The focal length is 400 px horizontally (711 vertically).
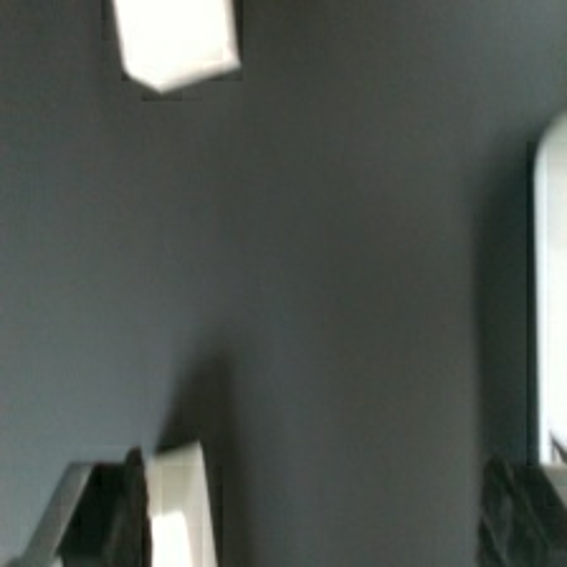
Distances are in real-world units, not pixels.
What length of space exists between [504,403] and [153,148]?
15.0 centimetres

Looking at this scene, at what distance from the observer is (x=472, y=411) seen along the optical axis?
0.163 m

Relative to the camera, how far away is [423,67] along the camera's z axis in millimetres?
149

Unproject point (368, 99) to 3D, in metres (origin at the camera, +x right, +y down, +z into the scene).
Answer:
(0.030, -0.038, 0.150)

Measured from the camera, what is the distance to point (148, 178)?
152 mm

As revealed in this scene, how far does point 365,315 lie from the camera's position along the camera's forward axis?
15.8cm

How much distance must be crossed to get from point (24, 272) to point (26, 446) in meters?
0.040

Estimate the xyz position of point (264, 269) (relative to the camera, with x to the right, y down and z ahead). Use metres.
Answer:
(-0.009, -0.002, 0.156)

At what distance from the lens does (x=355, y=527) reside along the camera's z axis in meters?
0.167

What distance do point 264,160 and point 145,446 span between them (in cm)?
8.1

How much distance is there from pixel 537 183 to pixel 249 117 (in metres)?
0.109

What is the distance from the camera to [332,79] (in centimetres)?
14.9

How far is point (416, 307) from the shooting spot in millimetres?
158

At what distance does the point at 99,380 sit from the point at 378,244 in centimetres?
11.4

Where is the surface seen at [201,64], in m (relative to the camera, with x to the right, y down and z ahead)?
(-0.029, -0.040, 0.133)

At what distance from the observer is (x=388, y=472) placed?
0.165 m

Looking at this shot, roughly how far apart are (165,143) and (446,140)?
0.348 feet

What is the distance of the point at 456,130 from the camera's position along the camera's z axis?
152 mm
